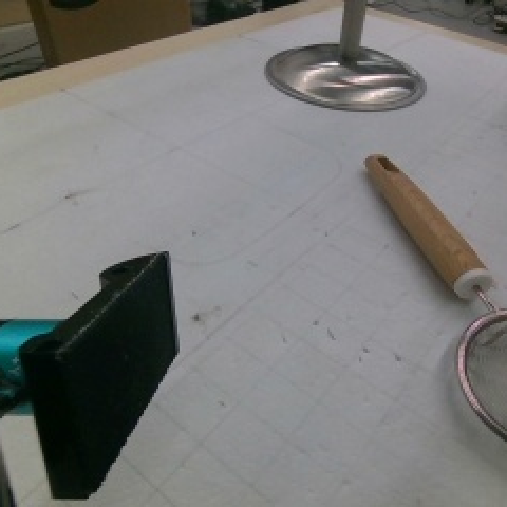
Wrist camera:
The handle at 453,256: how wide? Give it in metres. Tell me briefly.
The breadth of the handle at 453,256 is about 0.020 m.

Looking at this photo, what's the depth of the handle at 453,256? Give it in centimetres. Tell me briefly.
Measured from the camera, the handle at 453,256 is 22.1 cm away.

